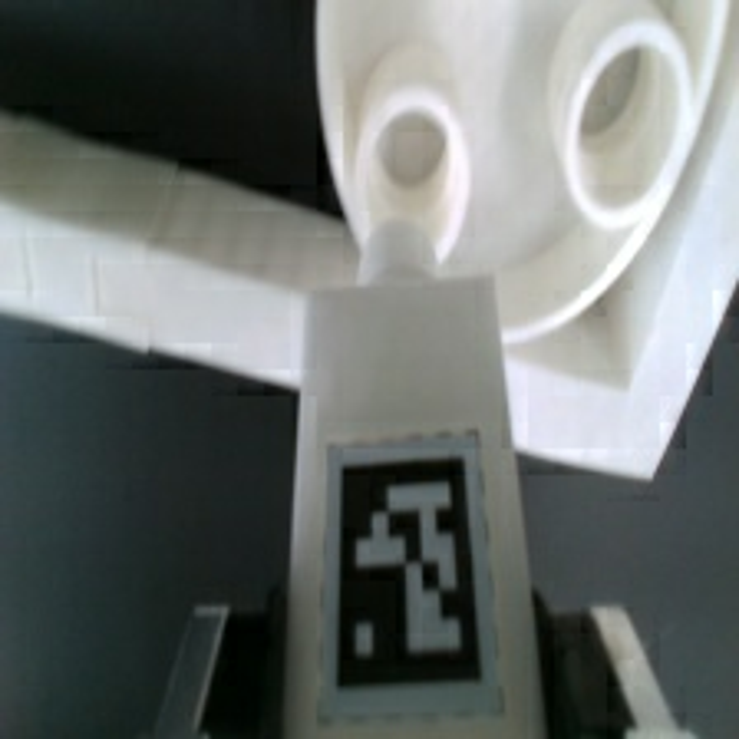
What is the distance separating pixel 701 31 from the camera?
5.37 inches

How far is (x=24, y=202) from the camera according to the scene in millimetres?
153

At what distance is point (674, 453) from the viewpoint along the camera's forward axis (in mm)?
216

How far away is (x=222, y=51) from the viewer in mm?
162

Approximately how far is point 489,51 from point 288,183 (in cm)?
6.9

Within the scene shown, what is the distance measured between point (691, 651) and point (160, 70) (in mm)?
279

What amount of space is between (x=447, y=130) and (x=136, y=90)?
0.330 ft

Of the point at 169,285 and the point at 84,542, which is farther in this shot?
the point at 84,542

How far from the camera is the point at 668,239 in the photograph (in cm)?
15.4

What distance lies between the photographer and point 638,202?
143mm

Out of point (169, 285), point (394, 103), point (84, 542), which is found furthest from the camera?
point (84, 542)

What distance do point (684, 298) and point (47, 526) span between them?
0.259m

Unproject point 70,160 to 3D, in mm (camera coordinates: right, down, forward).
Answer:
(-96, -36, 166)

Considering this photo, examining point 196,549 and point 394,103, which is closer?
point 394,103

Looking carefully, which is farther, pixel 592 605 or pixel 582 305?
pixel 592 605

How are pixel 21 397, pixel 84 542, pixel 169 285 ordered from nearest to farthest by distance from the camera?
pixel 169 285 → pixel 21 397 → pixel 84 542

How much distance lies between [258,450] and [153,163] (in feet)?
0.255

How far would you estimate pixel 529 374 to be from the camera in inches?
6.63

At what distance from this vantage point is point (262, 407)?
0.211m

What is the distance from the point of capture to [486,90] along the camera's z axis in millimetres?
156

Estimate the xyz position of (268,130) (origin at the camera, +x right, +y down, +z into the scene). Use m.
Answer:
(-0.035, -0.043, 0.171)

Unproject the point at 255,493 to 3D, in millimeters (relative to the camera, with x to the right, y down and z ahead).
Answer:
(-52, 32, 228)

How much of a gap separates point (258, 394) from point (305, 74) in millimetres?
77
